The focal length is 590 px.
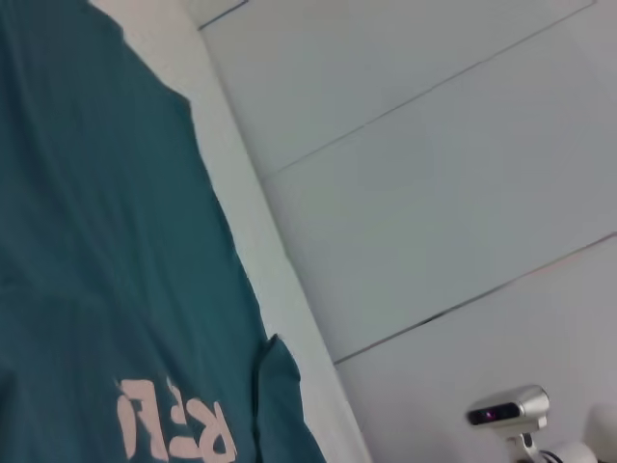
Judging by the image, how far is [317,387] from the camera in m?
0.785

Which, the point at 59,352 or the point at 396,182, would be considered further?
the point at 396,182

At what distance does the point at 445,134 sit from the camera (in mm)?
1012

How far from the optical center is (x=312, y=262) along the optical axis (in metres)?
1.030

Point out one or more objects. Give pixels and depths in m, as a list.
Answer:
- stand (527, 443): 0.651 m

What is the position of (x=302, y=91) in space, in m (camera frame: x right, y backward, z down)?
(0.000, -1.130, -0.278)

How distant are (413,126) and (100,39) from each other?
589mm

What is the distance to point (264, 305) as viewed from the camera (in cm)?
72.9

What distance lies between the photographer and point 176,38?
3.247ft

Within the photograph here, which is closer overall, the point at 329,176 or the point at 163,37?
the point at 163,37

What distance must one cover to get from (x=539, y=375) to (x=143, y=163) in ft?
2.129

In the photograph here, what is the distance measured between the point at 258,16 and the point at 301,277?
559mm

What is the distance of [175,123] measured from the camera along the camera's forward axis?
72.3cm

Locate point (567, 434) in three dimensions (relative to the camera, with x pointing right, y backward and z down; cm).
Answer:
(37.5, -83.9, 28.2)

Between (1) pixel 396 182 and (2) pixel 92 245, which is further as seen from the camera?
(1) pixel 396 182

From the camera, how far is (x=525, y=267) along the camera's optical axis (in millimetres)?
914

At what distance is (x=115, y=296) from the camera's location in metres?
0.375

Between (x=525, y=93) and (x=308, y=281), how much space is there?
0.483 meters
